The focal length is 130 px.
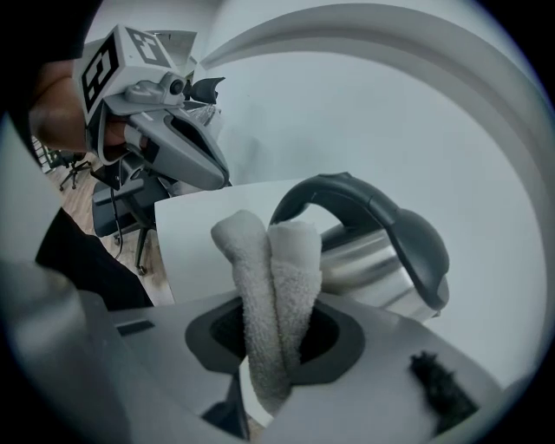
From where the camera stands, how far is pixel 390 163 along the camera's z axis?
12.90 inches

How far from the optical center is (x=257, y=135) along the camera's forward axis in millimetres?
843

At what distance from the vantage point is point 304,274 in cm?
6.9

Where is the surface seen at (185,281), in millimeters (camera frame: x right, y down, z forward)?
(-148, 97, 172)

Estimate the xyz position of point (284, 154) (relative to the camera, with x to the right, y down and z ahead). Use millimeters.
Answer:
(39, -378, 700)

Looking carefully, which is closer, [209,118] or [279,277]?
[279,277]

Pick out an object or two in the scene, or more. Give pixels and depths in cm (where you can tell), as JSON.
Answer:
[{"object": "folded white cloth", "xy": [268, 280], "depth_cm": 7.8}, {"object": "kettle", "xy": [381, 261]}]

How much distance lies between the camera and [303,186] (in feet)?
0.388

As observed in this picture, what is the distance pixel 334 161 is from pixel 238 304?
57.3 centimetres

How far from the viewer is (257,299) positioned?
0.232 ft

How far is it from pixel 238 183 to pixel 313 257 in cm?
136.3

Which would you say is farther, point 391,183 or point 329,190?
point 391,183

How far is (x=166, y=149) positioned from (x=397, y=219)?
0.172 metres

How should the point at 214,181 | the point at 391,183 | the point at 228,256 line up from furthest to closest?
the point at 391,183, the point at 214,181, the point at 228,256

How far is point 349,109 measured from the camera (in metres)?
0.364

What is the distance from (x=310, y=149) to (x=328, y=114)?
6.75 inches

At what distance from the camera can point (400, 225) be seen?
2.52 inches

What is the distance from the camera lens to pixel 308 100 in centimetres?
47.4
